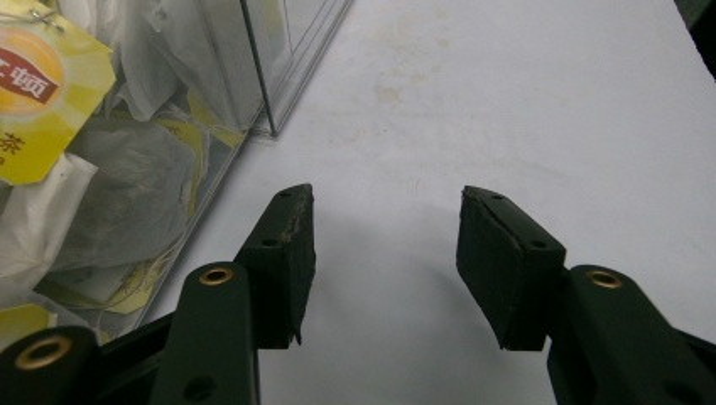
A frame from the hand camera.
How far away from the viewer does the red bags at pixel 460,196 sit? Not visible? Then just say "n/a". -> n/a
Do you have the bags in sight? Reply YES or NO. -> YES
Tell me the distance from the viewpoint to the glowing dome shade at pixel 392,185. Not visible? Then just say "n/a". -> n/a
